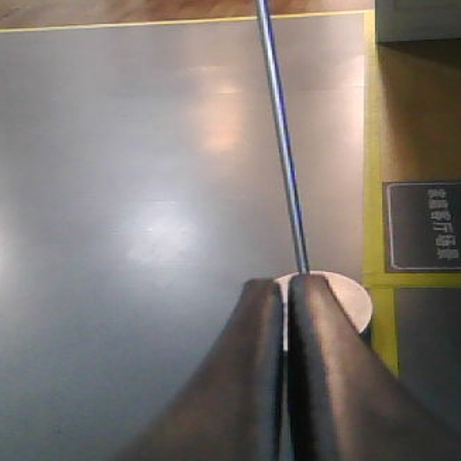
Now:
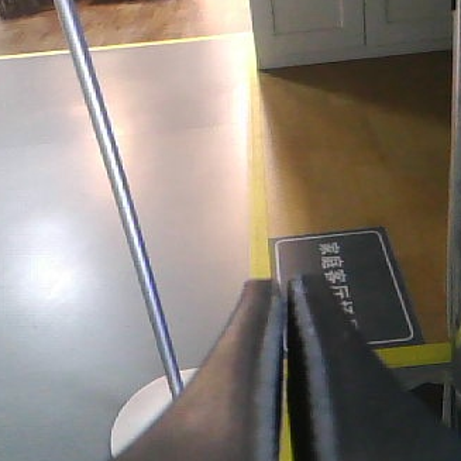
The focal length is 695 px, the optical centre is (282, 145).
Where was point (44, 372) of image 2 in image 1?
[190, 266]
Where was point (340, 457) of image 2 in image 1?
on the gripper
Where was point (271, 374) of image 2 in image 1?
on the gripper
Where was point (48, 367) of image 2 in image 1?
[193, 262]
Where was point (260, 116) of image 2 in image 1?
[376, 82]
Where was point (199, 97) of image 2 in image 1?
[321, 64]
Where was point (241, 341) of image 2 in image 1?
on the gripper
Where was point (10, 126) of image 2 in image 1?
[154, 79]
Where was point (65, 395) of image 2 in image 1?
[208, 283]
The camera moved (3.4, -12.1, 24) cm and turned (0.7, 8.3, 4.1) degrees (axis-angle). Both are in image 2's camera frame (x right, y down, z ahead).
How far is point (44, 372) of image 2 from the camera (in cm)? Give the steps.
Same point in image 1: (190, 266)
Lens distortion: small
Corrected for the turn = (190, 266) rotated by (-0.7, -8.3, -4.1) degrees = (94, 289)
Disparity in y = 289 - 372 = -83 px
Pixels from centre = 289 - 145 = 144 px
Depth = (focal length * move down - pixels from centre * move ahead) / disparity = (695 * (-12.1) - 144 * 24) / (-83) = (-8409.5 - 3456) / (-83) = -11865.5 / (-83) = 143.0 cm
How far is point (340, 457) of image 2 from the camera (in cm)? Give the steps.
Same point in image 1: it moves with the camera, so can't triangulate
Depth by eye: about 6.7 cm
